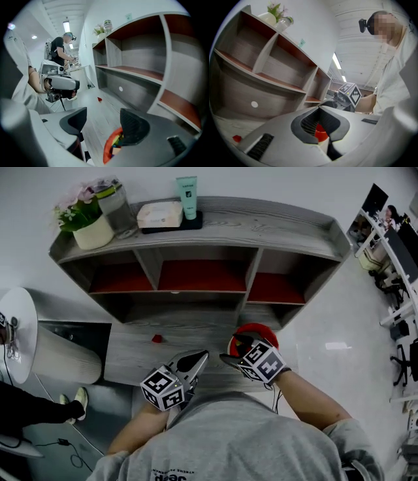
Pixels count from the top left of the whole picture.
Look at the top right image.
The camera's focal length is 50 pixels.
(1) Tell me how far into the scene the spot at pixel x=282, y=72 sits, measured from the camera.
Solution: Approx. 0.300 m.
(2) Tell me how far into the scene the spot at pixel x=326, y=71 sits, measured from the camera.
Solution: Approx. 0.688 m.
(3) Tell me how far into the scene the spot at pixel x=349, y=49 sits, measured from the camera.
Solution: Approx. 1.524 m.
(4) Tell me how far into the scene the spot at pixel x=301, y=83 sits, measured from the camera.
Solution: Approx. 0.392 m.
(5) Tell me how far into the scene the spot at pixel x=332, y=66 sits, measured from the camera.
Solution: Approx. 3.104 m.
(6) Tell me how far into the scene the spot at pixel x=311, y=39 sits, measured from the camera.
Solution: Approx. 0.407 m.
